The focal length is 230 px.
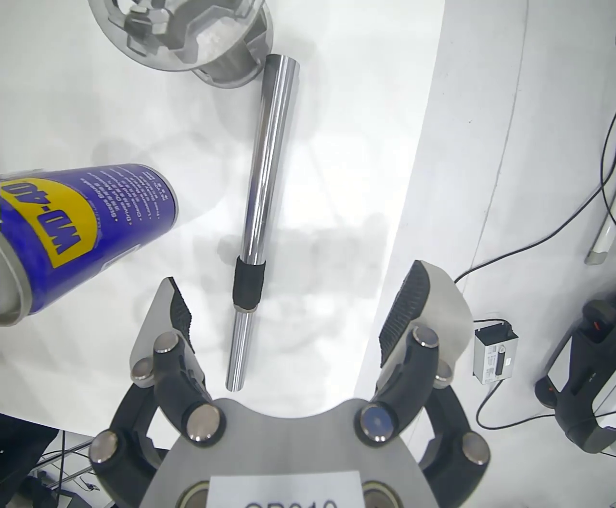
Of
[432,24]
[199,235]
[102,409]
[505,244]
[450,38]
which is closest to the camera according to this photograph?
[432,24]

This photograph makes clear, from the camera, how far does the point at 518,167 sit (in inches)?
24.35

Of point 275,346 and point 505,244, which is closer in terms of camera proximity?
point 275,346

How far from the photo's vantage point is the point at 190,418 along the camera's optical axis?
6.0 centimetres

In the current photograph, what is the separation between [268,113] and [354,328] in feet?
0.509

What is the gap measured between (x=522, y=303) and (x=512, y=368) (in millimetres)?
260

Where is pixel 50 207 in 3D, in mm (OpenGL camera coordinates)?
(-81, 16, -72)

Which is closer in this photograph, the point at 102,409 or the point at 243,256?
the point at 243,256

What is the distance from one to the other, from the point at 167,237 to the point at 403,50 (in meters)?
0.171

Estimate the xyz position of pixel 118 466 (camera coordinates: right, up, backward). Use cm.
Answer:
(-5.0, -5.8, -6.1)

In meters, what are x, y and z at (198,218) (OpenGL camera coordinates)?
(-0.065, 0.024, -0.149)

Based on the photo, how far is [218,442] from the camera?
2.37 inches

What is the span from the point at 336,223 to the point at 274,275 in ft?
0.186

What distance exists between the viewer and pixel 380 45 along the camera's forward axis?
0.104m

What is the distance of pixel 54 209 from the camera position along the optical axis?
7.3cm

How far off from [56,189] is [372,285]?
0.547ft

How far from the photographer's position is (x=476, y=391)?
3.240 feet

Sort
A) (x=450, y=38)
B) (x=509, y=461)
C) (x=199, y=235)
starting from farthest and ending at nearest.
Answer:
(x=509, y=461) → (x=450, y=38) → (x=199, y=235)

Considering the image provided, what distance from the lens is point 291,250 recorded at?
15.5 cm

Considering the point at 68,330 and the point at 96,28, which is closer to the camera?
the point at 96,28

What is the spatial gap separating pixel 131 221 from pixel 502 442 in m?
1.862

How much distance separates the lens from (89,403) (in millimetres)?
252

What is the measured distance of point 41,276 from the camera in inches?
2.74
